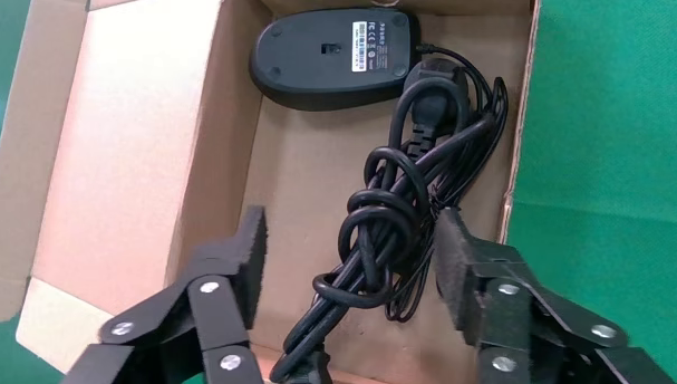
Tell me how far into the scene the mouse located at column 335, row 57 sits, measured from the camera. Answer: around 10.9 inches
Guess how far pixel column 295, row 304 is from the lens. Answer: around 11.5 inches
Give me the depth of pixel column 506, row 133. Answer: around 10.4 inches
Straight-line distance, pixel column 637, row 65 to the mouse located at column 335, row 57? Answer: around 6.3 inches
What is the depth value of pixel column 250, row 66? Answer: around 11.8 inches
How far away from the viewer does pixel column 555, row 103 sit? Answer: around 10.6 inches
